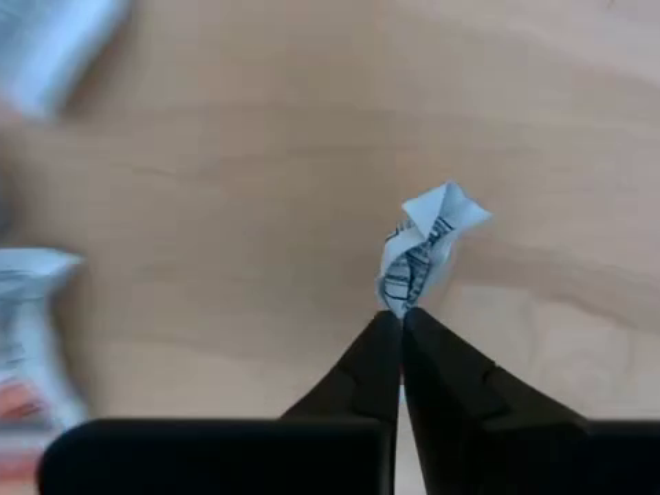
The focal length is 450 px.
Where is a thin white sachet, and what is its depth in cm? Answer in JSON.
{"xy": [444, 212], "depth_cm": 11.2}
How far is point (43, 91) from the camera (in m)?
0.084
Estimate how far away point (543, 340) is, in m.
0.132
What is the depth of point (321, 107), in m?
0.099
